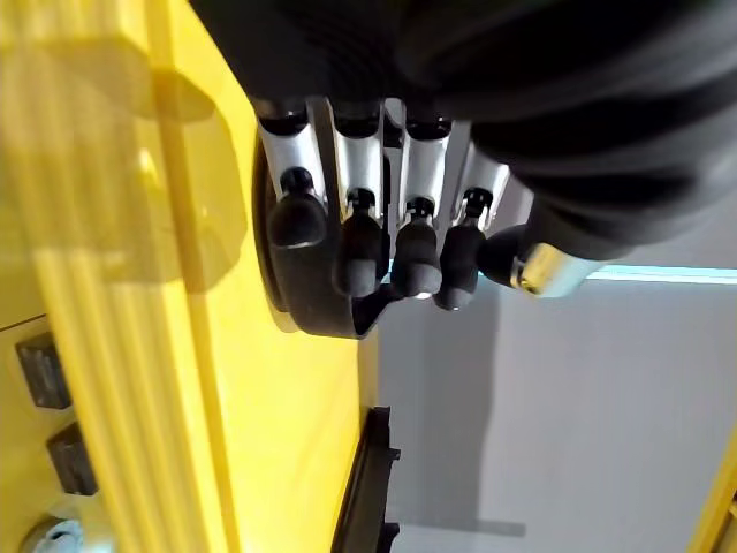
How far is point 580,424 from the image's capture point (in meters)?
0.82

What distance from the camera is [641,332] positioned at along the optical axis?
75.1 cm

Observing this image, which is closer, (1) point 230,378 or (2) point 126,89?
(2) point 126,89

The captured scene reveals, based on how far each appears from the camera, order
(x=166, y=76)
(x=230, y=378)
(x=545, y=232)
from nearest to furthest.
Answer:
(x=545, y=232)
(x=166, y=76)
(x=230, y=378)

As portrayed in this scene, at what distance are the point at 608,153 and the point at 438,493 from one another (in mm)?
1051

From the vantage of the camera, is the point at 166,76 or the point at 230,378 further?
the point at 230,378

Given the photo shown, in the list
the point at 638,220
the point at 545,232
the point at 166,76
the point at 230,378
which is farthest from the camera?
the point at 230,378

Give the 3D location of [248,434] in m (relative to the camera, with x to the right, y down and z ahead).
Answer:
(-0.060, 0.064, 0.167)

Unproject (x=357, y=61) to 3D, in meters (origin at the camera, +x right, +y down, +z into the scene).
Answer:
(-0.003, -0.042, 0.064)

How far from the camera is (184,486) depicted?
0.472ft

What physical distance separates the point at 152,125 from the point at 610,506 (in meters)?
1.13

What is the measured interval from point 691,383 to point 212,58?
0.99m

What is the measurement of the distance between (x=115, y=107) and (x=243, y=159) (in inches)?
2.07

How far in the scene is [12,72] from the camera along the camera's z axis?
0.335ft

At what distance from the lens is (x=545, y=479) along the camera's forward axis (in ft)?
2.88

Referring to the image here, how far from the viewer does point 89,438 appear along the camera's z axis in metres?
0.14

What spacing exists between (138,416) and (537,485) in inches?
39.04

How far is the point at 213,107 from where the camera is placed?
0.13m

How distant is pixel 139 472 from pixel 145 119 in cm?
12.9

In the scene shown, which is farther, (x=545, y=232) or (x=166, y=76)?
(x=166, y=76)

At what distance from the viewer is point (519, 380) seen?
82.5 cm

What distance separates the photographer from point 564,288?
0.10 metres

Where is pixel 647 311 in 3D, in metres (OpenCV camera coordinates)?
(0.561, 0.031, 0.741)
